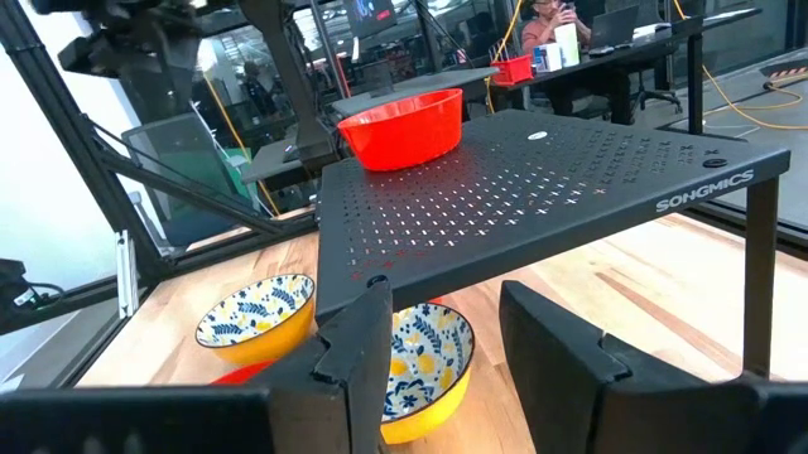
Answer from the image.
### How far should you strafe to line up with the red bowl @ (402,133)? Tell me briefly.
15 mm to the left.

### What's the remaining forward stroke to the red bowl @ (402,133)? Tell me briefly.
Close to 257 mm.

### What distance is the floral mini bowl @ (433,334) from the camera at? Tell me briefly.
331 mm, roughly.

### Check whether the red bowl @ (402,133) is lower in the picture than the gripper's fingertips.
No.

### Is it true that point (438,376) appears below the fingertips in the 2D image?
Yes.

